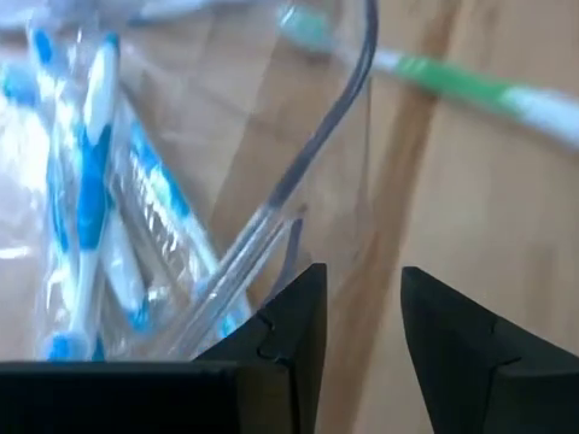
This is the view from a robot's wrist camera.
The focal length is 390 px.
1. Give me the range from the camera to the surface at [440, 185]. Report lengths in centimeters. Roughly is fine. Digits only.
16
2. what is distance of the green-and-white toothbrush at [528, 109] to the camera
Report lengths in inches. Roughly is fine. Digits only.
6
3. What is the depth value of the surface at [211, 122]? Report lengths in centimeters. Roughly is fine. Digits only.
20
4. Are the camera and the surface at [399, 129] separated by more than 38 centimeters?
No
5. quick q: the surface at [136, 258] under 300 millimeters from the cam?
Yes
